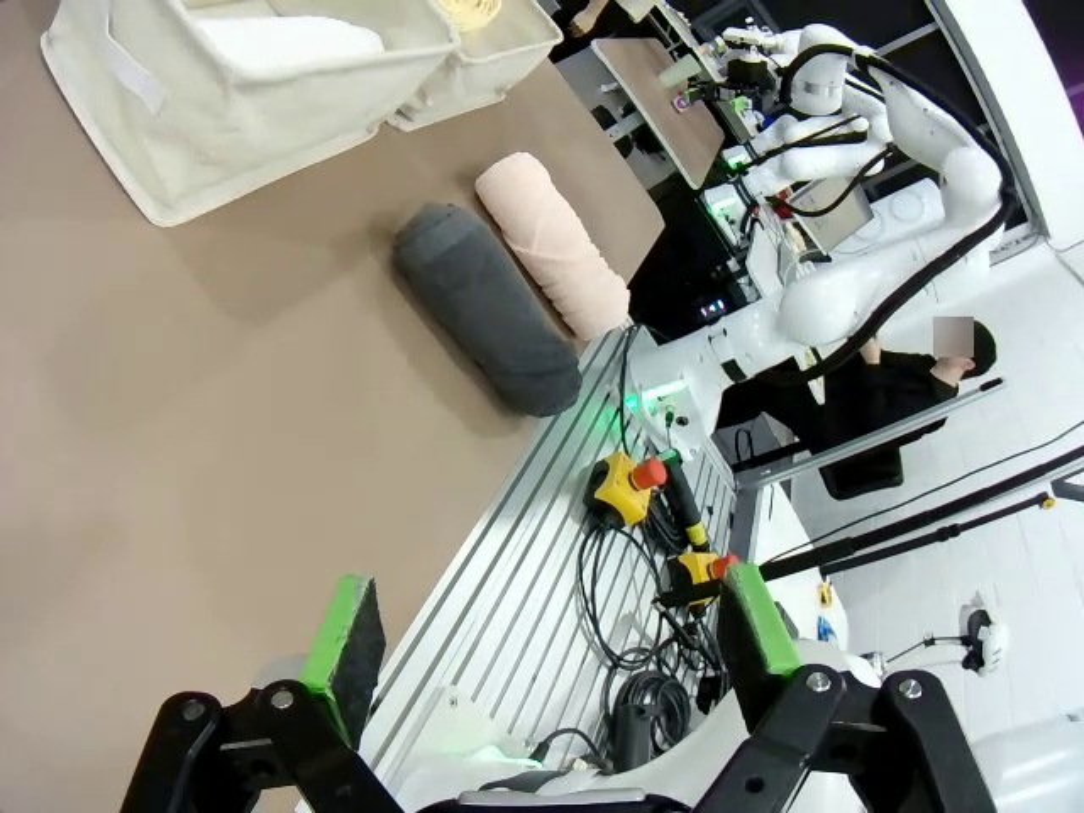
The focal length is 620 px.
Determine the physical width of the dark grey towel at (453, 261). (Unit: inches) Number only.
3.0
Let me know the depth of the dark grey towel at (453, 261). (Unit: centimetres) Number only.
47.7
